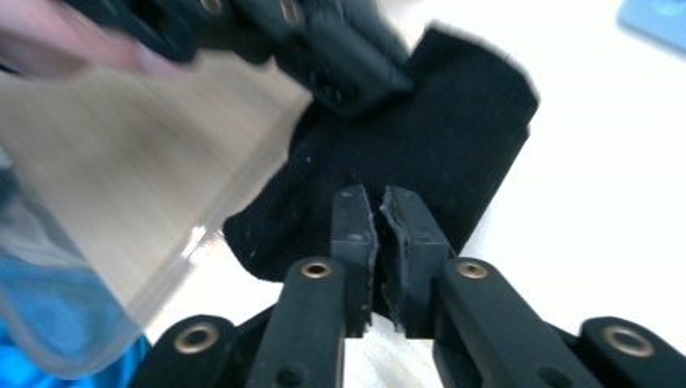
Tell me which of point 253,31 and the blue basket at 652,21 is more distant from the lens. The blue basket at 652,21, I'd say.
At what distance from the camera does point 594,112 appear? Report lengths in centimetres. About 14.1 cm from the camera.
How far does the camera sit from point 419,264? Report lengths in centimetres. Close to 7.3 cm.
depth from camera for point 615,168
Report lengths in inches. Close to 5.3 in.
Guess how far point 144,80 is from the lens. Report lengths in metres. I'd say 0.195 m.
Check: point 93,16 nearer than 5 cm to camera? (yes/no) No
